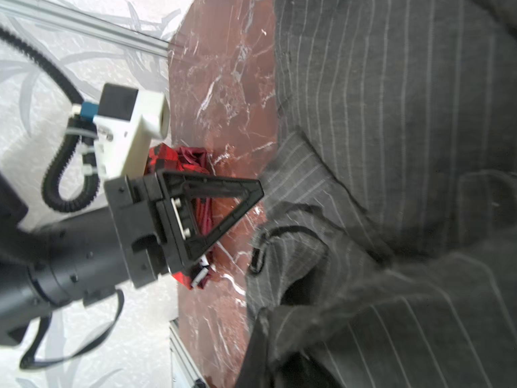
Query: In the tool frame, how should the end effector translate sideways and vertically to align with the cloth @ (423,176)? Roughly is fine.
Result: Right 9 centimetres and up 4 centimetres
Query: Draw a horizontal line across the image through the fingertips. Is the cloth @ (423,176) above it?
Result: Yes
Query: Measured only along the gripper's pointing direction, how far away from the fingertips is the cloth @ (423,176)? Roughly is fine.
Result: 6 centimetres
